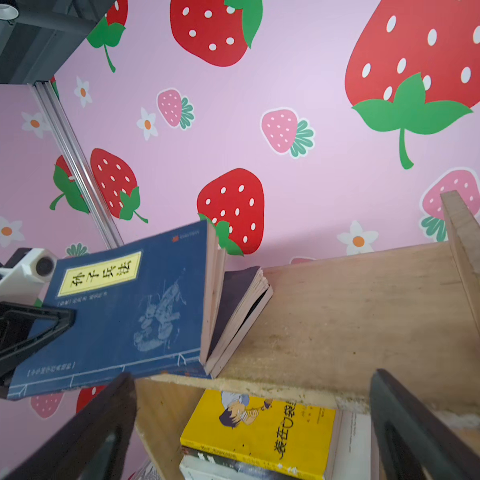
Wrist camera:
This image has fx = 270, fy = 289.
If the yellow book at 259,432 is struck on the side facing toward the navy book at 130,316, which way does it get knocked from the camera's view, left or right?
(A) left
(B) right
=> B
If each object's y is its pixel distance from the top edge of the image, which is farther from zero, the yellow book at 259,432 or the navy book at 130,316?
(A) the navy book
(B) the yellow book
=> B
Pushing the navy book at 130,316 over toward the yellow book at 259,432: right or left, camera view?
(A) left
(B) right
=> B
